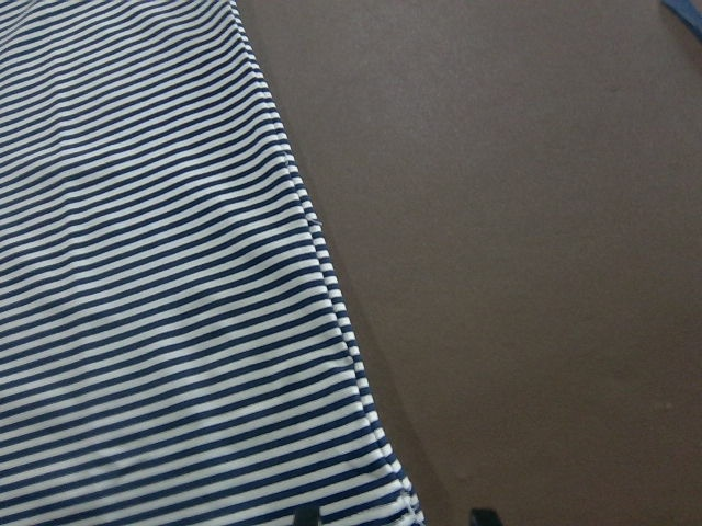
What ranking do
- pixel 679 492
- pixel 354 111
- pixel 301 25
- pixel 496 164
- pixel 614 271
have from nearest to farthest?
pixel 679 492 → pixel 614 271 → pixel 496 164 → pixel 354 111 → pixel 301 25

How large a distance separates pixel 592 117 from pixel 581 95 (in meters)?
0.011

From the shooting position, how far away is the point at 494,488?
18.1cm

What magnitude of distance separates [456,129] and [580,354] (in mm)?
107

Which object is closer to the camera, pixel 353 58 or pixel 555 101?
pixel 555 101

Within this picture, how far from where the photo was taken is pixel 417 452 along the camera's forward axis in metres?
0.189

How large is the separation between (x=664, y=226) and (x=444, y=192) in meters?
0.085

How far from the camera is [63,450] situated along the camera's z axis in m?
0.215

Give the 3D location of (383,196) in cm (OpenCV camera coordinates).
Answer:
(1.4, -2.8, 22.2)

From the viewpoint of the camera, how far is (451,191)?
0.216 meters

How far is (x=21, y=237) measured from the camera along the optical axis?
0.252 m

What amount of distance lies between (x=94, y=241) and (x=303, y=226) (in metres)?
0.104

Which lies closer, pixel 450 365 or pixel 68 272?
pixel 450 365

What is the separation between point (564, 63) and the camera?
0.222 metres

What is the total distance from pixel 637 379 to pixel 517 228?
70 mm

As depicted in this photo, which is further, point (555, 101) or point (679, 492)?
point (555, 101)

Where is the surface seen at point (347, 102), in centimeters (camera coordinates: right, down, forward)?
(-0.2, -7.5, 23.9)

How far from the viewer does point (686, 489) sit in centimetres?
16.9

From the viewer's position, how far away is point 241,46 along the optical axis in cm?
25.4

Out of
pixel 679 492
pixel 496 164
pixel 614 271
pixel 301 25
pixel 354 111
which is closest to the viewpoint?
pixel 679 492

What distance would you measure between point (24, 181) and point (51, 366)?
0.101 metres

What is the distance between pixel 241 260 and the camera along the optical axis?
0.224 meters

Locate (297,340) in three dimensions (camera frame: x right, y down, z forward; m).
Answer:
(-0.022, 0.032, 0.208)
